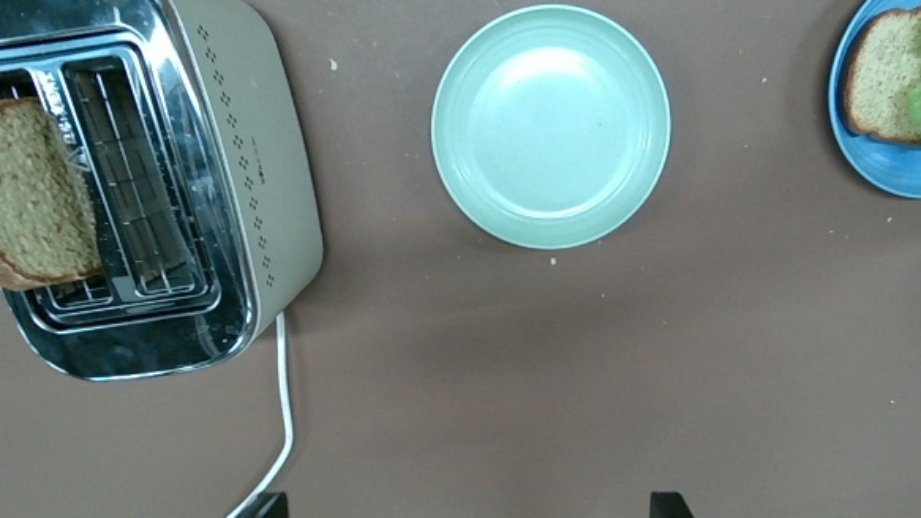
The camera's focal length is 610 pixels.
[request] Which half of the frame is the better place to drop a tool that must not touch the toaster, left or right?
[reply] right
[request] If this photo were rotated 90 degrees clockwise, would the toaster end up nearer the top or bottom?
[reply] top
